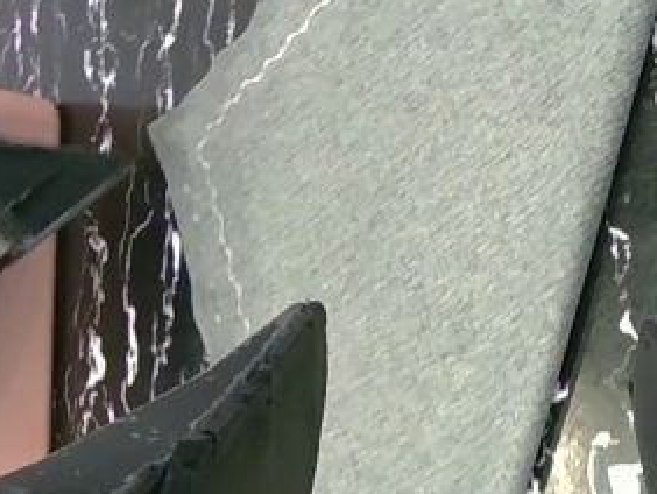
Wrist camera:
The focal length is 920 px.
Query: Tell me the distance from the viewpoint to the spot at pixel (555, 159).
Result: 36.6 centimeters
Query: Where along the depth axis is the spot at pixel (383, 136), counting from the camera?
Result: 45.3 centimeters
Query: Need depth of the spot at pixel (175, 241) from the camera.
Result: 60.6 centimeters
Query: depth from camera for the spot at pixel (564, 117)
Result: 36.2 centimeters
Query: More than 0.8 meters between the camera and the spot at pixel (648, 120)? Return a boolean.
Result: false
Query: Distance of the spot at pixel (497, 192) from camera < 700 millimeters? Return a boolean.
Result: true
